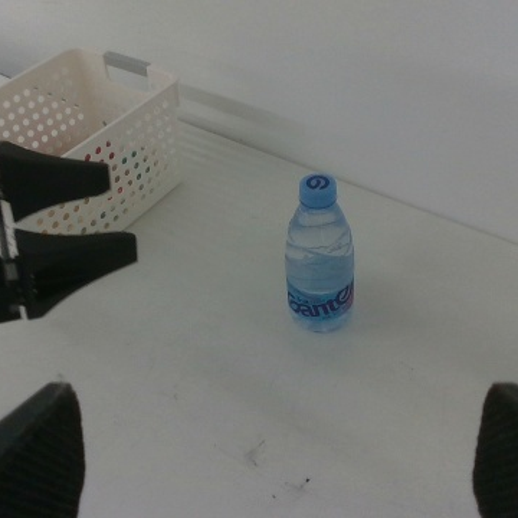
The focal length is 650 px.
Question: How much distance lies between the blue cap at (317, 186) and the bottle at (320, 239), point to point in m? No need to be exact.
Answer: About 0.05 metres.

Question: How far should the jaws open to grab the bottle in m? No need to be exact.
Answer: About 0.06 metres.

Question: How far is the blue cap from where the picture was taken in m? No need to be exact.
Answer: About 0.53 metres.

